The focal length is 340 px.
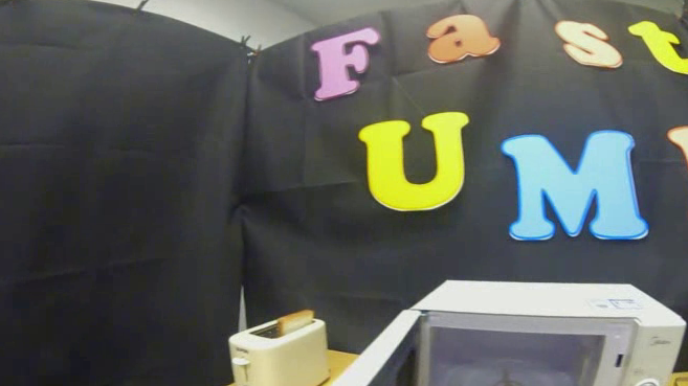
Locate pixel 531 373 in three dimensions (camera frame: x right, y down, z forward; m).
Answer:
(0.353, 0.353, 0.474)

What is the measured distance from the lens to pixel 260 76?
122.7cm

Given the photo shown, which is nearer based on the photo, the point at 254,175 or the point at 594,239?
the point at 594,239

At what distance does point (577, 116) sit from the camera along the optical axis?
69.8cm

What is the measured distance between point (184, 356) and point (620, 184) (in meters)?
1.244

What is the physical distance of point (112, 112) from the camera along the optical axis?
30.54 inches

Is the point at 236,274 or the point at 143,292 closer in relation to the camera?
the point at 143,292

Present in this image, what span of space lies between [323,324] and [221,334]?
457 millimetres

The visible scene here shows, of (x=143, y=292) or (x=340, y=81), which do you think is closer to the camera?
(x=143, y=292)

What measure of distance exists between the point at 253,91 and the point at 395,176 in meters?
0.672

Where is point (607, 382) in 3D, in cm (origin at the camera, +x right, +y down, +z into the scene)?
(35.6, 24.8, 28.1)

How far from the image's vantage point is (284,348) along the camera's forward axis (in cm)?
53.1

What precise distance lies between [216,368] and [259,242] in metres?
0.479

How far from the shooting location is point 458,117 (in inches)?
34.65

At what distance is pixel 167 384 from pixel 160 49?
118.2cm

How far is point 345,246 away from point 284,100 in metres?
0.622

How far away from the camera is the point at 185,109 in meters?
0.980

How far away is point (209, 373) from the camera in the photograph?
82.5cm

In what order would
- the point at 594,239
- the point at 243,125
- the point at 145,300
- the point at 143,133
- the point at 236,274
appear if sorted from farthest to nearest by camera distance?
the point at 243,125 > the point at 236,274 > the point at 143,133 > the point at 145,300 > the point at 594,239

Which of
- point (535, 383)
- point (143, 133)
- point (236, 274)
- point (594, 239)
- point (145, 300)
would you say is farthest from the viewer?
point (236, 274)

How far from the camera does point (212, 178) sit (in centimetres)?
101.9

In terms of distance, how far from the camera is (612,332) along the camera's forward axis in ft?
0.973

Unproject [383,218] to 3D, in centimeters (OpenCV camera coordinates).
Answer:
(10.7, 7.6, 92.3)
